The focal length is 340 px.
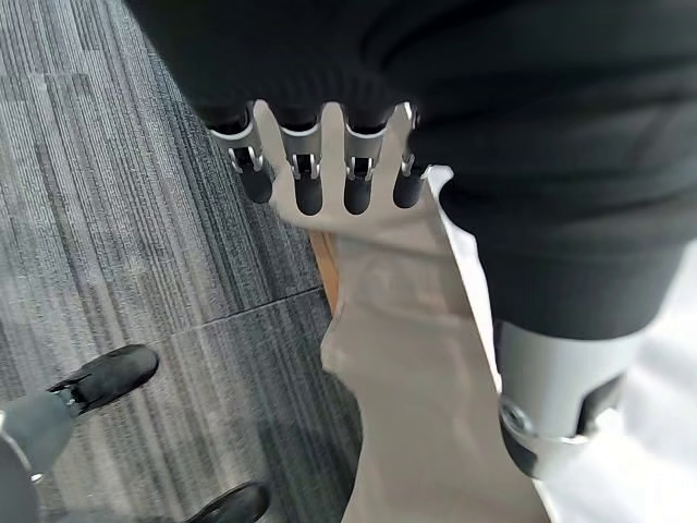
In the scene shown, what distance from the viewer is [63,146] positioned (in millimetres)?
585

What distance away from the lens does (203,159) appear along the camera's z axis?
67.4 centimetres

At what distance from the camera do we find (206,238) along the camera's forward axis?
0.655 meters

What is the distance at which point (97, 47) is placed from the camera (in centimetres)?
62.6

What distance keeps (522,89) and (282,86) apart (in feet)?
0.149

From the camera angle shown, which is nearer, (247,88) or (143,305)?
(247,88)

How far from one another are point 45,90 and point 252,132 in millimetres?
727

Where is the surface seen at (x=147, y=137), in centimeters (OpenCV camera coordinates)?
(-39.0, -26.8, 64.0)

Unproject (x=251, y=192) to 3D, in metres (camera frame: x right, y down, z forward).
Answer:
(-0.053, -0.045, 0.171)

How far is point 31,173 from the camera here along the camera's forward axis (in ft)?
1.841

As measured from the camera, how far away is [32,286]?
54.2 centimetres

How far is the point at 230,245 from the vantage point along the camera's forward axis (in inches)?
26.39

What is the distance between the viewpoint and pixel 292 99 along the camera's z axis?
0.072 meters

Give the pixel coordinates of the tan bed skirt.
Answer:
(403, 359)

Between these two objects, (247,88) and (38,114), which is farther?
(38,114)

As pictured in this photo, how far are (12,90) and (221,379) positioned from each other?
0.606m

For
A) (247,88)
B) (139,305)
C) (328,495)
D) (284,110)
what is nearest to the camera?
(247,88)

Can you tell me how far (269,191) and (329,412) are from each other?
61.6cm
